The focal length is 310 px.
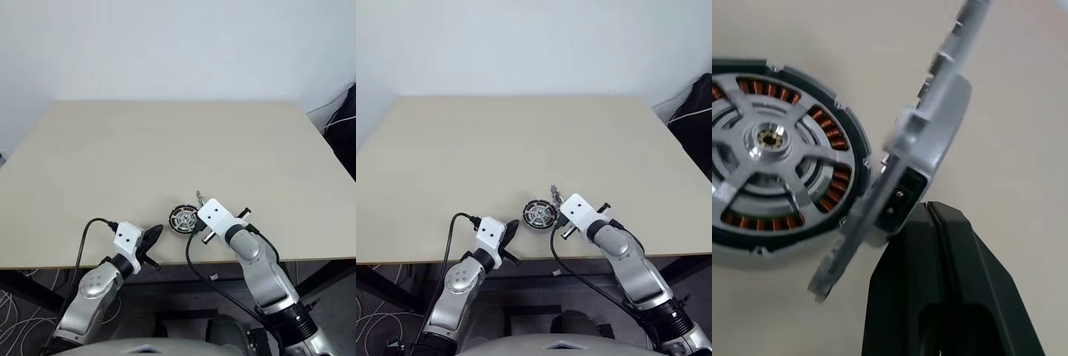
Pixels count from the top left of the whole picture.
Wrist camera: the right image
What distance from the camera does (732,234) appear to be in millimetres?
118

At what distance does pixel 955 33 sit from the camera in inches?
2.84

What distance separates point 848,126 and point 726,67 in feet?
0.202

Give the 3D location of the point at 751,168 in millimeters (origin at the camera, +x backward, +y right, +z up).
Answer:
(-122, -55, 4)

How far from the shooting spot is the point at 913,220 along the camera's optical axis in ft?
0.244

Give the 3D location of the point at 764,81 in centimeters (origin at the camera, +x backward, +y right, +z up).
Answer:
(-14.2, -5.8, 4.5)

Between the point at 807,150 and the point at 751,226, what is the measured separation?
0.040 metres

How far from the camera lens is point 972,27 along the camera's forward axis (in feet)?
0.236

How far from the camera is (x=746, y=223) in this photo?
122 millimetres

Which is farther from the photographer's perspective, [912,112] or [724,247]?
[724,247]

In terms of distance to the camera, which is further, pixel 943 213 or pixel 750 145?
pixel 750 145

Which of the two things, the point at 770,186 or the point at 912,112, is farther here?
the point at 770,186

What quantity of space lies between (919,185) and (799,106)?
0.310 ft

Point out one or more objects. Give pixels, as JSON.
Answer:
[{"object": "lid", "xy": [914, 148]}]

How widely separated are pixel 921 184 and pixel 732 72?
11.4 centimetres

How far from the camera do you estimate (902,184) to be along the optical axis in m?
0.071

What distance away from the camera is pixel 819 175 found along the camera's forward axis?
142mm

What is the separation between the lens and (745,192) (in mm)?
121
